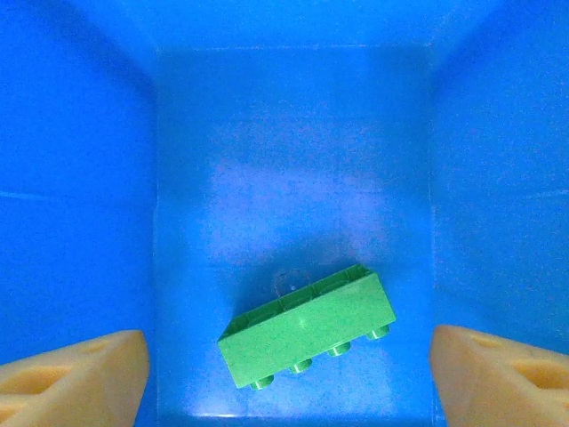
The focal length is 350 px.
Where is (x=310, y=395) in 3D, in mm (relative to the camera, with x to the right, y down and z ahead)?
(11, 81, 155)

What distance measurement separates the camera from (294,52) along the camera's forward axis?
159 millimetres

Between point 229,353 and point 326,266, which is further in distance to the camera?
point 326,266

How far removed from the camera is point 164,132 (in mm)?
160

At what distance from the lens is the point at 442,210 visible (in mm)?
149

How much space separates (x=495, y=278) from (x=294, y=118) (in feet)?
0.335

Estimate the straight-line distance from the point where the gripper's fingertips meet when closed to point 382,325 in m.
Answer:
0.049

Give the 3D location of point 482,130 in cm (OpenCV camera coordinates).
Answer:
(7.0, -3.0, 12.2)

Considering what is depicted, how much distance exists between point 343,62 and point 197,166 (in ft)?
0.268

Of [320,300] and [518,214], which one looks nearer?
[518,214]

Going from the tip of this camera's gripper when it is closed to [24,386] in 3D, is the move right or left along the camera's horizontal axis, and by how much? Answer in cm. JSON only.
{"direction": "left", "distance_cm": 5.4}

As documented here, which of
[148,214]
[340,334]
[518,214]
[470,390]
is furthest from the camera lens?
[148,214]

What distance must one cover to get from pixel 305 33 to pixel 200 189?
82mm

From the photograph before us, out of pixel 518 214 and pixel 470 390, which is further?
pixel 518 214

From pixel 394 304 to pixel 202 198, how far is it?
0.324 ft

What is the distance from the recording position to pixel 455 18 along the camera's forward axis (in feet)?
0.441

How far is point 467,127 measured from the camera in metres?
0.131

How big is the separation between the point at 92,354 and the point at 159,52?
136 mm

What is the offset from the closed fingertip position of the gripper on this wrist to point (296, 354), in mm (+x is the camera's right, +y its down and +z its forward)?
(3, 17, 35)

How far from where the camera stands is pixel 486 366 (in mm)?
69

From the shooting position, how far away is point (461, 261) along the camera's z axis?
13.4cm

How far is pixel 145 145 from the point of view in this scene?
0.151 meters

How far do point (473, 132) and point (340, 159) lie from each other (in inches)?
2.11

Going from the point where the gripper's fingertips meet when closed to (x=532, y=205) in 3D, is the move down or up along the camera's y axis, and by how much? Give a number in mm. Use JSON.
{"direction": "up", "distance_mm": 38}

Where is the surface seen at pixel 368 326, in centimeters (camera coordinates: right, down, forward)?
(3.0, 4.2, 12.8)

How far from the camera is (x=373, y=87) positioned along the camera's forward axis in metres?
0.157

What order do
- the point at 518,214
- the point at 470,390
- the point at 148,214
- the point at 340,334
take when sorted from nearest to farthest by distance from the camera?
the point at 470,390
the point at 518,214
the point at 340,334
the point at 148,214
